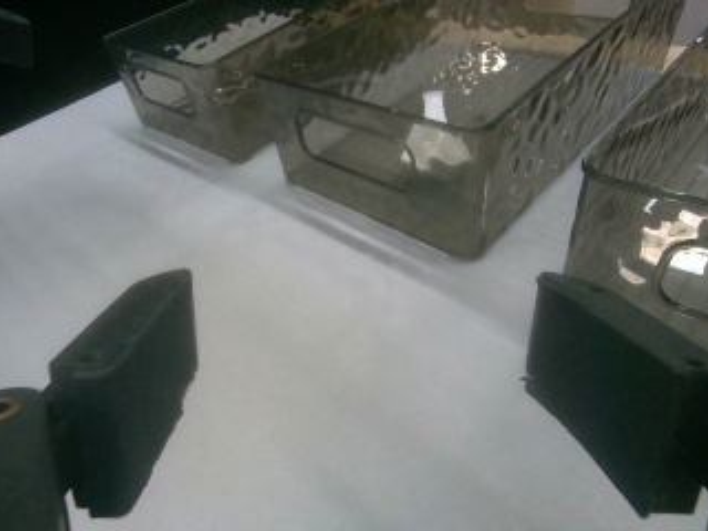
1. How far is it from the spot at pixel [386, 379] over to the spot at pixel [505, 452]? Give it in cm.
5.5
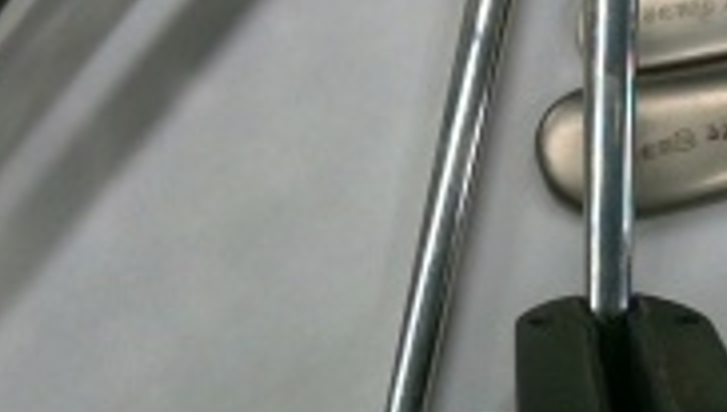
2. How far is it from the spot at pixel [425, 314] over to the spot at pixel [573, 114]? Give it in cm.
3.4
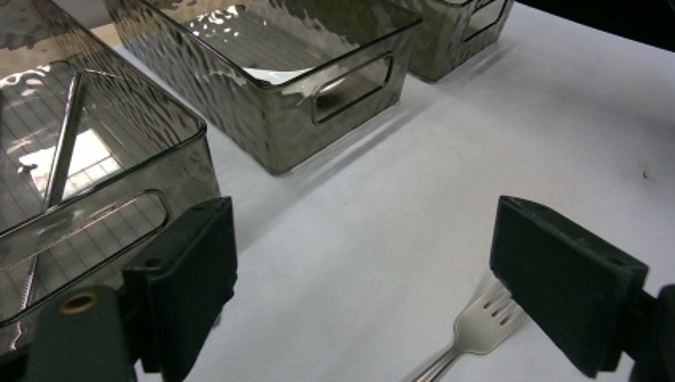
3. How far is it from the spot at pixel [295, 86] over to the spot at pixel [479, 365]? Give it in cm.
18.5
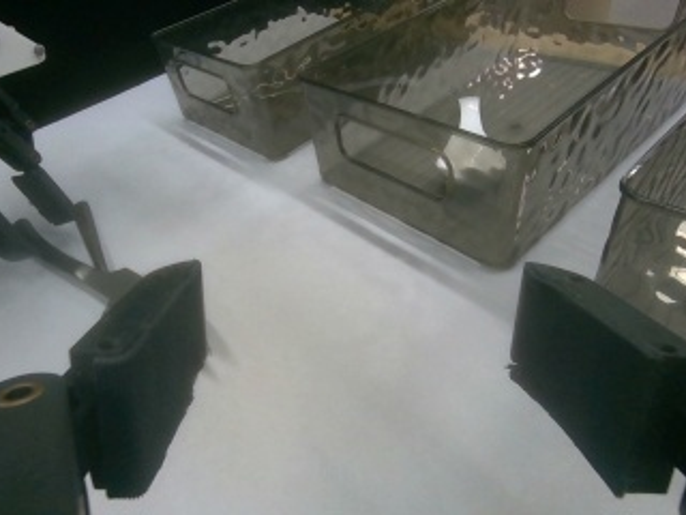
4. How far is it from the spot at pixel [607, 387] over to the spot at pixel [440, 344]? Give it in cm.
15.0
